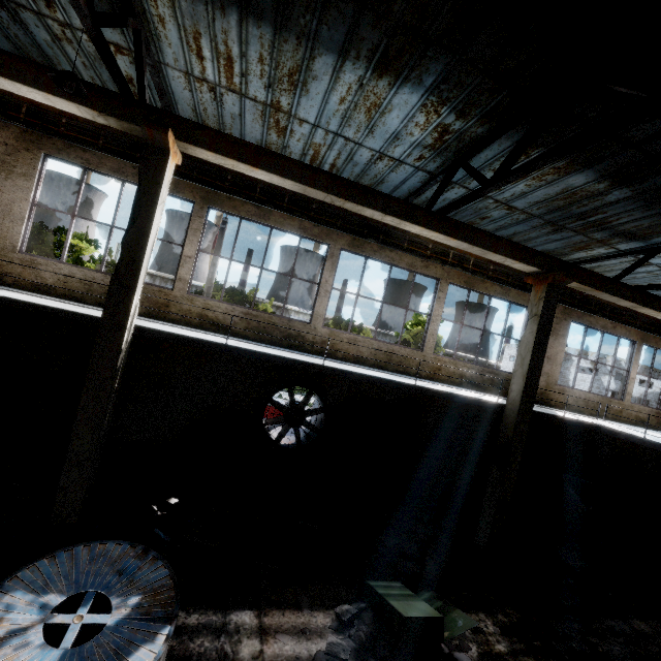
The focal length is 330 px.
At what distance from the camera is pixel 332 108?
7176mm

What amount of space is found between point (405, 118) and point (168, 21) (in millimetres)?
4713

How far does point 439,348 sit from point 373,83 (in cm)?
2589

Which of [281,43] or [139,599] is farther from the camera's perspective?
[281,43]

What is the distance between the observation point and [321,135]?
8195 millimetres

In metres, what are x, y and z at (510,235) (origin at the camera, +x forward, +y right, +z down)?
(11.25, 6.13, -3.22)

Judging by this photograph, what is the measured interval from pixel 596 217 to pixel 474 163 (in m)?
4.02

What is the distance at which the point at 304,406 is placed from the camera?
10.4 metres

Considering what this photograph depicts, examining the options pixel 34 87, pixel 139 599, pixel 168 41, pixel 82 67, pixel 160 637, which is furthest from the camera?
pixel 82 67

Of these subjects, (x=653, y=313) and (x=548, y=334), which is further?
(x=653, y=313)

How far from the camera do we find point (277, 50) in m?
6.00

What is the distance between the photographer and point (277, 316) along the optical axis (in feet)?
33.5

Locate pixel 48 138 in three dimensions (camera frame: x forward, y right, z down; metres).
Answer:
(8.46, -7.23, -4.90)

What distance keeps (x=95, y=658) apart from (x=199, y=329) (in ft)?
23.6

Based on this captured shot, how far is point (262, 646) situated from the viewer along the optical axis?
4.98m

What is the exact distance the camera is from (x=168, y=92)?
790 cm

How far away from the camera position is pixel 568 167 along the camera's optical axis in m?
7.29

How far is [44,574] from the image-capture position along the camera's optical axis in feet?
13.2

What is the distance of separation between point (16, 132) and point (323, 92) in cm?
790

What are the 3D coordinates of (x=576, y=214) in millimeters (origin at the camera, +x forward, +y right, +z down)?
(9023, 6725, -3172)

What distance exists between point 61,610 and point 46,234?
26.0 meters

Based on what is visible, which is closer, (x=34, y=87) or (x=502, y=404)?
(x=34, y=87)

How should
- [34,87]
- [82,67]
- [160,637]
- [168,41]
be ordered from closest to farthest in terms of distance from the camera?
[160,637] → [34,87] → [168,41] → [82,67]
